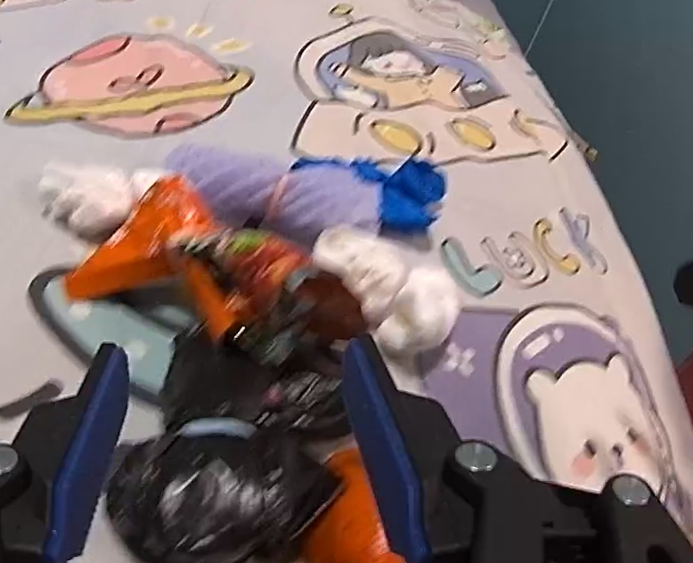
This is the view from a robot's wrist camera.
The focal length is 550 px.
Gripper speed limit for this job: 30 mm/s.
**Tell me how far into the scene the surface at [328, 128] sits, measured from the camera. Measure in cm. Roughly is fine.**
42

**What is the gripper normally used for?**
It is normally used for grasping and moving objects.

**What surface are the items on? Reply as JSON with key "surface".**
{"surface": "cartoon-print bedspread"}

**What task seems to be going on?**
Picking up crumpled scraps

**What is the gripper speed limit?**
The gripper speed limit is 30 mm/s.

